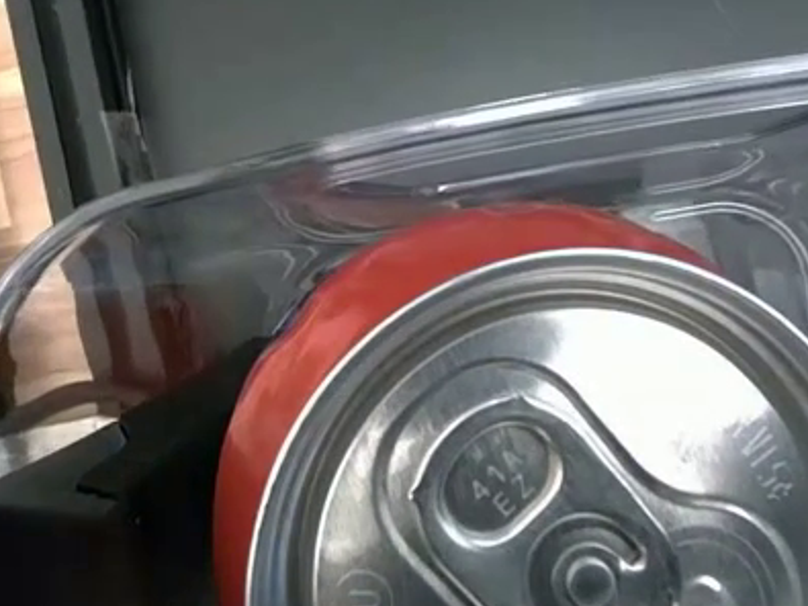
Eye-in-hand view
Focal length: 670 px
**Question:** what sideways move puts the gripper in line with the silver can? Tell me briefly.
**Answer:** Best guess: 0.7 centimeters to the right.

